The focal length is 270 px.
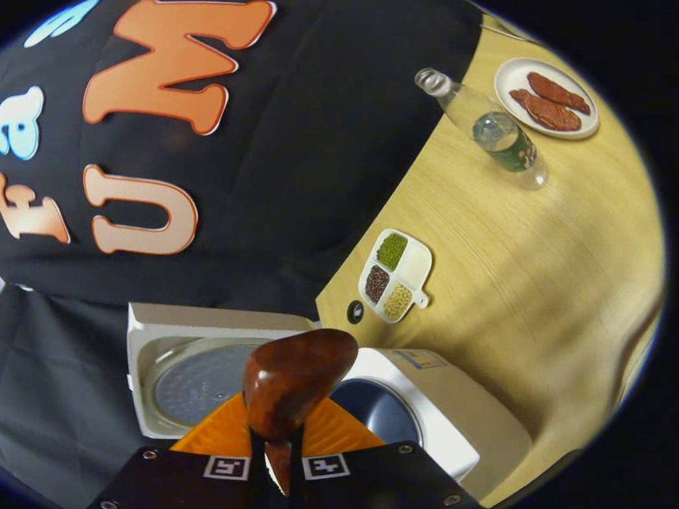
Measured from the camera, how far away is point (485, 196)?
355 mm

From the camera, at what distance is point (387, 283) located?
514mm

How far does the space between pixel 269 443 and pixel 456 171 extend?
0.48 meters

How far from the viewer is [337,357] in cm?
8.1

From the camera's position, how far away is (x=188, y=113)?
1.163 feet

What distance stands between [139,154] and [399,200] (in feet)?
1.79

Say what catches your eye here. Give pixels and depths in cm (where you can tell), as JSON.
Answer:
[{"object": "white rice cooker", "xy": [441, 427], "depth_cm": 16.8}, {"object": "table", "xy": [548, 280]}, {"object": "wooden spoon", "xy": [295, 378], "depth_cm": 7.3}]

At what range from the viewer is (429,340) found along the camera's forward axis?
1.302 feet

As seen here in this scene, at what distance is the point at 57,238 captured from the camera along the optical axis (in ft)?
1.31

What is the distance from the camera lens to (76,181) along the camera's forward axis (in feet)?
1.11

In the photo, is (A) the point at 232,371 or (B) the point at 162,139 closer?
(A) the point at 232,371

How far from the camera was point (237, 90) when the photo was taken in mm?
359

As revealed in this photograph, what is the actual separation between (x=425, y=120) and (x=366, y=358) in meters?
0.55

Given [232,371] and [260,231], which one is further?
[260,231]

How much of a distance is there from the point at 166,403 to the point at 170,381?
0.05 meters

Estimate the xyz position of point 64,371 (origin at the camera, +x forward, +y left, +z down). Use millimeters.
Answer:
(457, 970, 498)

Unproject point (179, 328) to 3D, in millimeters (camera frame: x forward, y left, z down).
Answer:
(183, 131, 71)

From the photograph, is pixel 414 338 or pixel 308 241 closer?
pixel 414 338
